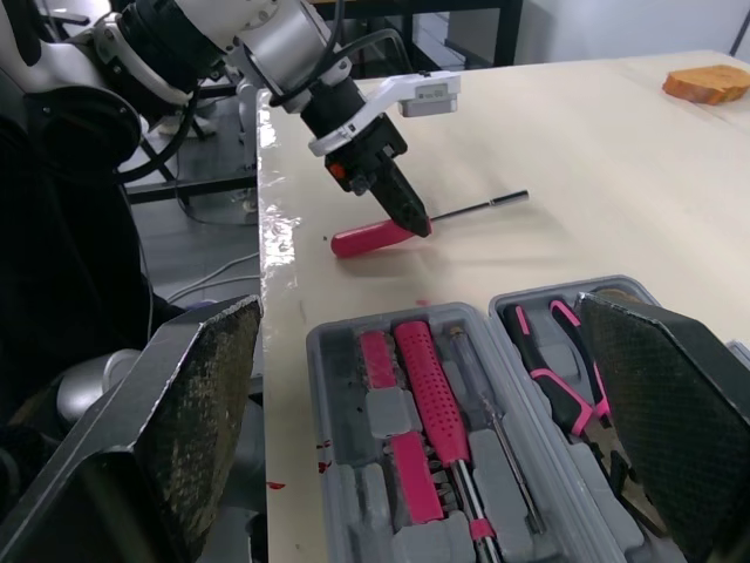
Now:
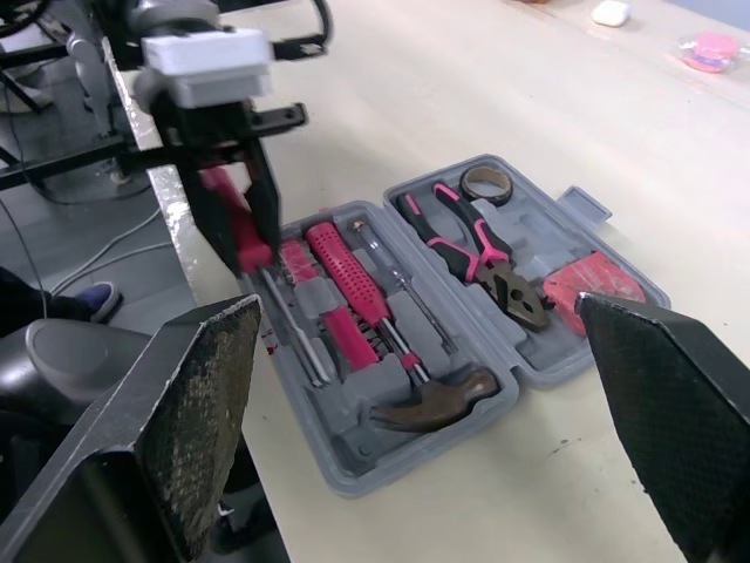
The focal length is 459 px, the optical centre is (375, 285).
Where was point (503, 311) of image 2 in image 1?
[614, 493]
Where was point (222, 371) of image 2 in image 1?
on the gripper
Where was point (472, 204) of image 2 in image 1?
hidden
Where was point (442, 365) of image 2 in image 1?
[521, 548]
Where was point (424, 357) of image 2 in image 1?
[500, 530]
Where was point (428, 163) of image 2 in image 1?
[550, 271]
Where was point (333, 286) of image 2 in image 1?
[411, 403]
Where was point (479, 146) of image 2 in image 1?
[614, 263]
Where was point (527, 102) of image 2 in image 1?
[683, 217]
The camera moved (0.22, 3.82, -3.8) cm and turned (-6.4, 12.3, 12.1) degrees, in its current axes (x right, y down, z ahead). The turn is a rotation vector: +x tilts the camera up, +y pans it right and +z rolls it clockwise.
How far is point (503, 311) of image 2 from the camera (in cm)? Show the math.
Same point in image 1: (614, 493)
Lens distortion: small
With the camera's turn undone = (614, 493) rotated by (6.4, -12.3, -12.1) degrees = (522, 382)
Disparity in y = 382 - 311 = 71 px
Pixels from centre = 382 - 285 = 97 px
Depth = (focal length × move down - pixels from centre × move ahead) / disparity = (459 × 3.82 - 97 × (-3.8)) / 71 = (1753.38 - (-368.6)) / 71 = 2121.98 / 71 = 29.9 cm
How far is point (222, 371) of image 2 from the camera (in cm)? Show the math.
Same point in image 1: it moves with the camera, so can't triangulate
Depth ≈ 7.8 cm
